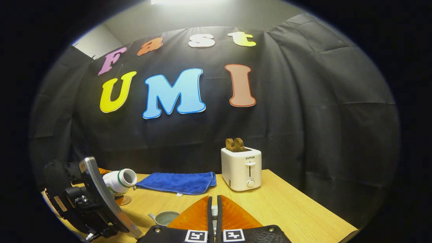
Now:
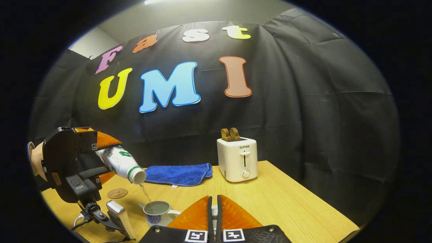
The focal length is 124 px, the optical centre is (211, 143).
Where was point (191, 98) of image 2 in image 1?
[197, 106]
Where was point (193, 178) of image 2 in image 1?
[198, 187]
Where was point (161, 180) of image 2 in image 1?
[166, 188]
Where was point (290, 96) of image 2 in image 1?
[293, 106]
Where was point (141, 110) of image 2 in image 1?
[145, 116]
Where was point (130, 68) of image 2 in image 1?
[134, 72]
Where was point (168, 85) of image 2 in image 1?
[173, 91]
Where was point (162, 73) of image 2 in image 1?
[167, 79]
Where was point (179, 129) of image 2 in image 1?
[183, 137]
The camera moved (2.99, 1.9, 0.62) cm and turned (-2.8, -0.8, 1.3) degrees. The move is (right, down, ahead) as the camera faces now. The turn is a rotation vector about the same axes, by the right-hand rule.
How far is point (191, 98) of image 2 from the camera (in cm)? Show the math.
Match in image 1: (197, 106)
Lens distortion: too large to triangulate
Depth by eye ~ 61.2 cm
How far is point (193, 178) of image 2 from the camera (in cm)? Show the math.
Match in image 1: (198, 187)
Lens distortion: too large to triangulate
Depth by eye ~ 46.6 cm
